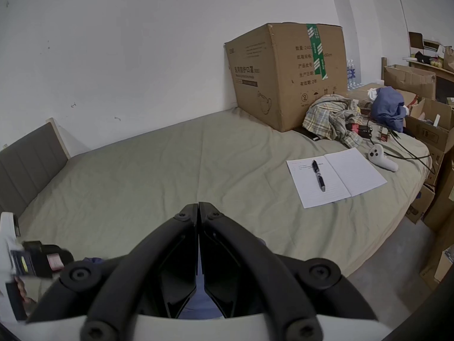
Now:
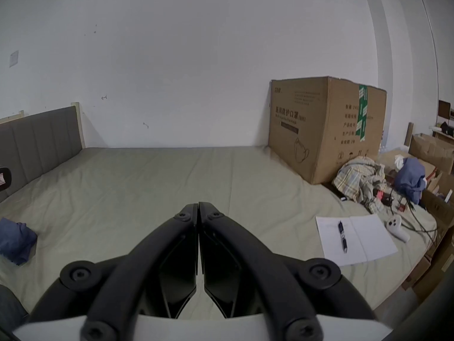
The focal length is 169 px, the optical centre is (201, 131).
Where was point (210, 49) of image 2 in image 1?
[157, 30]
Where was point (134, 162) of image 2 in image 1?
[114, 154]
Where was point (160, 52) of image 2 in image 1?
[112, 47]
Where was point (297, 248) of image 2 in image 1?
[269, 193]
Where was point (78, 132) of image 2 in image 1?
[60, 145]
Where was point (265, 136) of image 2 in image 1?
[232, 98]
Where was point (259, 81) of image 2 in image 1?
[212, 48]
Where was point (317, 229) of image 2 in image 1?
[289, 172]
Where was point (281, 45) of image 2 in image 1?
[227, 8]
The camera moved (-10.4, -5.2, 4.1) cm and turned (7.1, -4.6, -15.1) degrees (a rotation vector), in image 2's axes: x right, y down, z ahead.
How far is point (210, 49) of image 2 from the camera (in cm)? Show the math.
In image 1: (157, 30)
Lens distortion: too large to triangulate
Depth by eye ≈ 107.5 cm
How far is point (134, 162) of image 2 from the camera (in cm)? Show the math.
In image 1: (114, 154)
Lens distortion: too large to triangulate
Depth by eye ≈ 94.3 cm
